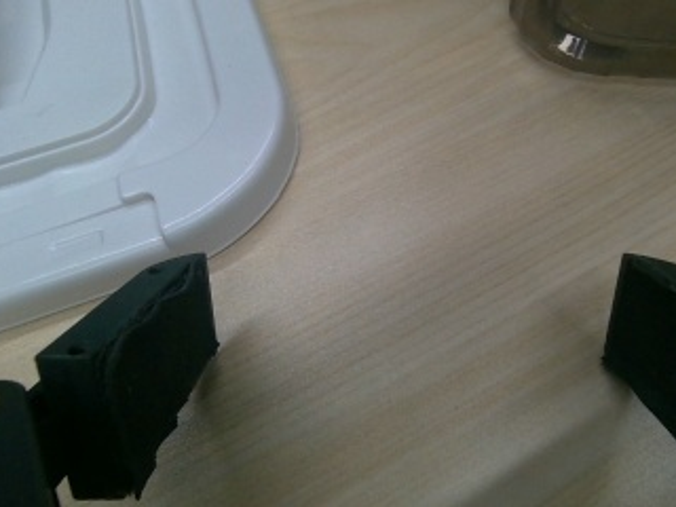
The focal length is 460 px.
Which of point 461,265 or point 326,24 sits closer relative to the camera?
point 461,265

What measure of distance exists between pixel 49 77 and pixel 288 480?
4.97 inches

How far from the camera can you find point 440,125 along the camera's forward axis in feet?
0.428

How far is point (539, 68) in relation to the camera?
138 millimetres

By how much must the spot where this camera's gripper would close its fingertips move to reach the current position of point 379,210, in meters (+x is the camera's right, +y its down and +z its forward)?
(-0.007, -0.019, 0.007)

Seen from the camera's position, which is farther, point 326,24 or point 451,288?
point 326,24

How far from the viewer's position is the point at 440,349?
0.334 feet

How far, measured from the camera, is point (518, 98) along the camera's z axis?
13.3cm

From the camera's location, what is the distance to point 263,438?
9.7 centimetres

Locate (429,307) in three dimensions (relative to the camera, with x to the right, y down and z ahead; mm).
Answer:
(22, 13, 106)

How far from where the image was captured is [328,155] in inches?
5.06

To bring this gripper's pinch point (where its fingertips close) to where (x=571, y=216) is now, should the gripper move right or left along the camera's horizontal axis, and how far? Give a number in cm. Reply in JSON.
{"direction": "right", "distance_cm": 4.3}

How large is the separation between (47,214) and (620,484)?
0.459 feet

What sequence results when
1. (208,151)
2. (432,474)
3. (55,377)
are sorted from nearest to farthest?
1. (55,377)
2. (432,474)
3. (208,151)

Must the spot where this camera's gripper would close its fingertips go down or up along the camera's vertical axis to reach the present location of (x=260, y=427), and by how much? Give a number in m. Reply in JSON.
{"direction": "down", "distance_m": 0.029}

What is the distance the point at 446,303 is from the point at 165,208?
2.72 inches

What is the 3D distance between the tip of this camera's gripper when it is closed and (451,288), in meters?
0.011

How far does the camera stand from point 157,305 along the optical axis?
0.247 feet

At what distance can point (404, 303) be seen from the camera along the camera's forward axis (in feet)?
0.352

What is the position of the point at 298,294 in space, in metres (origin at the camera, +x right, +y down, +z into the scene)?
(-0.009, 0.010, 0.110)

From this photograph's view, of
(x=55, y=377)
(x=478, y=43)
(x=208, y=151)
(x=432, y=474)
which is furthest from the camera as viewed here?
(x=478, y=43)

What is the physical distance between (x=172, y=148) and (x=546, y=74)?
0.112 meters

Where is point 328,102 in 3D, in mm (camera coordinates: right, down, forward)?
(-3, -45, 138)

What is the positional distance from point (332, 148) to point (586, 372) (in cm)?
8.5

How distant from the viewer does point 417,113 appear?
133 mm

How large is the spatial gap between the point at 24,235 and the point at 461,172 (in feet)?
0.357

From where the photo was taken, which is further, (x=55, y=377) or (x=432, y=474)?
(x=432, y=474)
